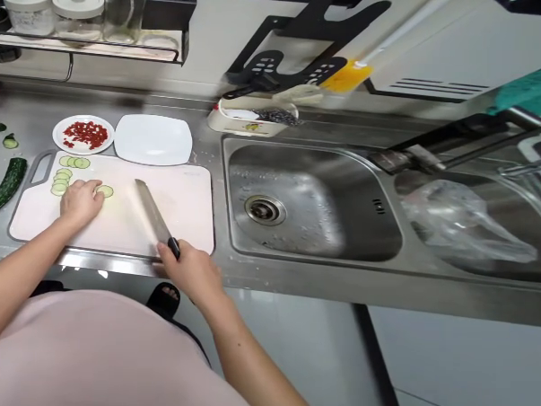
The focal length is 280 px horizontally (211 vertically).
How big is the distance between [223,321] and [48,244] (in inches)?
10.25

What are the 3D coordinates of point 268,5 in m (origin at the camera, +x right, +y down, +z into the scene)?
(0.023, -0.420, 0.473)

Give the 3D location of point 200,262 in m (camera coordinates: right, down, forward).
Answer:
(-0.093, 0.121, 0.476)

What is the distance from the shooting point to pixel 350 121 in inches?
36.01

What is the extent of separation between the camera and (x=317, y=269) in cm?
66.8

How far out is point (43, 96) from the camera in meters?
0.568

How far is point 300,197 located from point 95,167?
25.09 inches

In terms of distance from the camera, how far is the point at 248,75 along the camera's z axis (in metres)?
0.587

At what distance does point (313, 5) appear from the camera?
46.6 cm

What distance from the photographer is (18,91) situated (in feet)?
1.693

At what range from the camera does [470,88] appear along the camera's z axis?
79.3 centimetres

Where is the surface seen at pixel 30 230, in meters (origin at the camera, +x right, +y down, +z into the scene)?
(-0.397, 0.094, 0.432)

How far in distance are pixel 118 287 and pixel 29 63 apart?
1.260m

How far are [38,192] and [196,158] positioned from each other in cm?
37.1

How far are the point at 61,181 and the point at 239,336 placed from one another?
418 millimetres

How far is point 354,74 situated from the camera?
676 mm

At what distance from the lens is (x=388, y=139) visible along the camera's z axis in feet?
3.134

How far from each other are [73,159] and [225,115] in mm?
372
